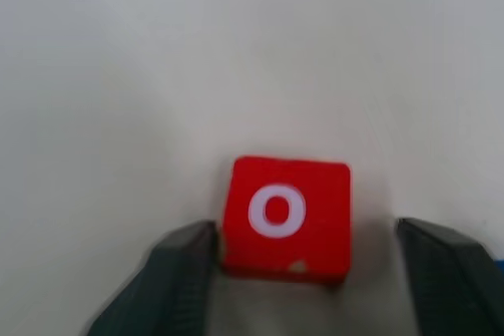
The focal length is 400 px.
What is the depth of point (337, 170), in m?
0.10
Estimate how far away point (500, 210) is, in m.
0.11
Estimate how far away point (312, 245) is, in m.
0.09
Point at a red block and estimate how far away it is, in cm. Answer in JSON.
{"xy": [288, 212], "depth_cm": 9.7}
